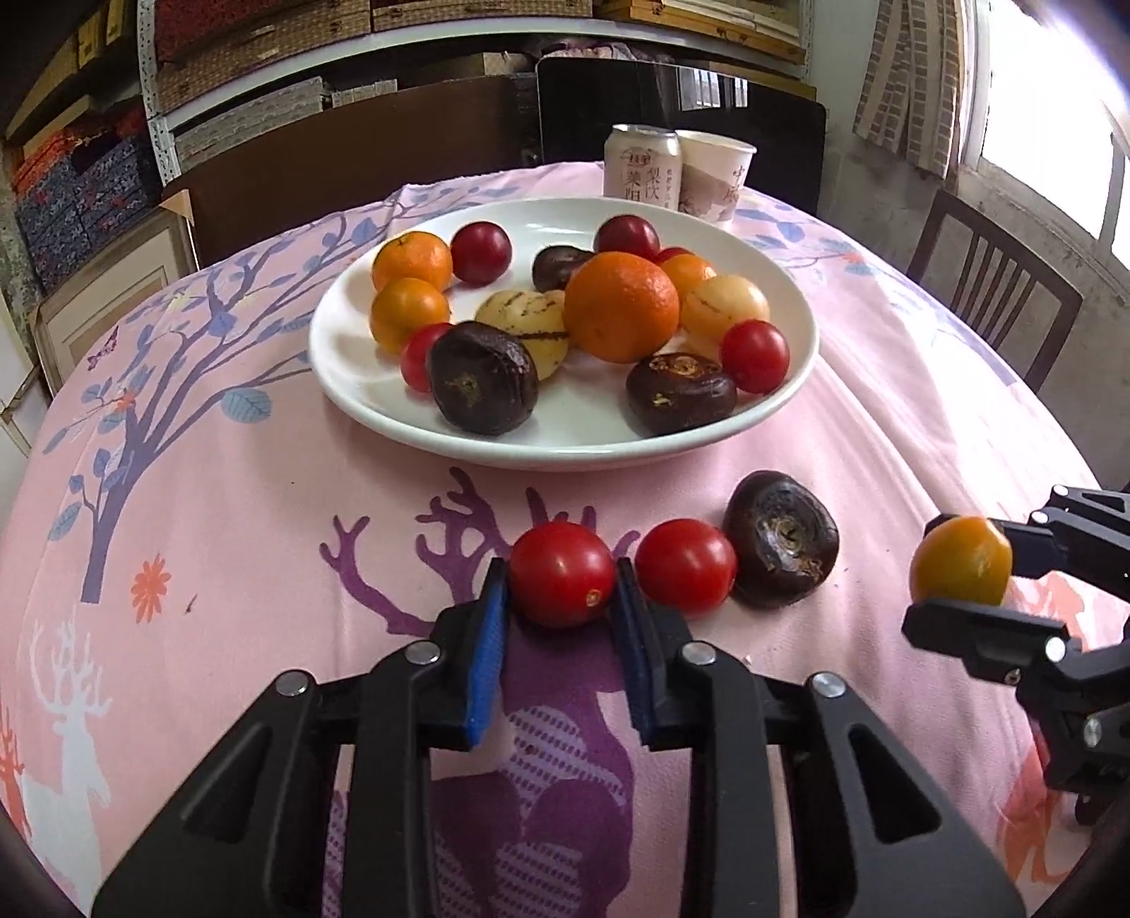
- If a function returns true when its first argument is farther from the camera, does `check(the red cherry tomato at (558, 565), the paper cup)` return true? Answer in JSON.
- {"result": "no"}
- In the OpenGL convention, where the camera looks down the negative z axis, which object has a z value nearer to zero, the paper cup or the red cherry tomato at (558, 565)? Answer in JSON.
- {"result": "the red cherry tomato"}
